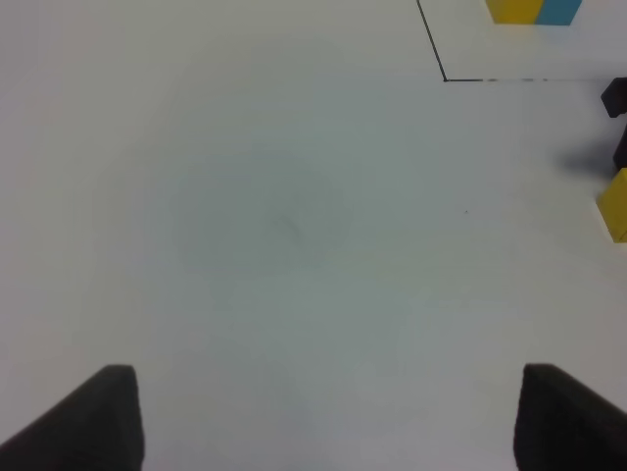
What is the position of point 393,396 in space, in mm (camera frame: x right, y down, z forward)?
(48, 98, 358)

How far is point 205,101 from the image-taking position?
48.7 cm

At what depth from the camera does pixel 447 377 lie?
36.8 cm

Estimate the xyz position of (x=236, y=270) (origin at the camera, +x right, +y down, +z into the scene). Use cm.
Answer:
(-5.1, 2.6, 39.9)

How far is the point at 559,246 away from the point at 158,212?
287 millimetres

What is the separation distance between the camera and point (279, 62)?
0.52 m

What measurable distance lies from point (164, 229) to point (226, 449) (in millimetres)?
157

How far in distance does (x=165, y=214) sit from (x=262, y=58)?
0.594 feet

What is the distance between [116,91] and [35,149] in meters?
0.08

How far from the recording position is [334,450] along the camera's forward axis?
337 mm

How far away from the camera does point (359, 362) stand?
1.209ft

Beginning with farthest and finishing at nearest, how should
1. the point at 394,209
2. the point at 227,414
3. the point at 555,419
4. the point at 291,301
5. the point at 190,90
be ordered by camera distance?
the point at 190,90
the point at 394,209
the point at 291,301
the point at 227,414
the point at 555,419

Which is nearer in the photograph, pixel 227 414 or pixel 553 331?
pixel 227 414

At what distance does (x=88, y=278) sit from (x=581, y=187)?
0.36 metres

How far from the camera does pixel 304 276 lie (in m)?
0.40

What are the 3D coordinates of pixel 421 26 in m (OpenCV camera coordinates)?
(0.102, -0.191, 0.559)

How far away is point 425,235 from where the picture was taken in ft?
1.40

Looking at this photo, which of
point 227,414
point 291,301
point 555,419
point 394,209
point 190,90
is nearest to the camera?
point 555,419

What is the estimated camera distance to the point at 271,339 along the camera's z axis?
0.37m

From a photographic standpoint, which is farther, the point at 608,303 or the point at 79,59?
the point at 79,59

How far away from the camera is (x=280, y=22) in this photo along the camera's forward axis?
55.0 centimetres

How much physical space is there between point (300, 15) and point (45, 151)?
0.851 ft

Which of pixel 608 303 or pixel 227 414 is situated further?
pixel 608 303
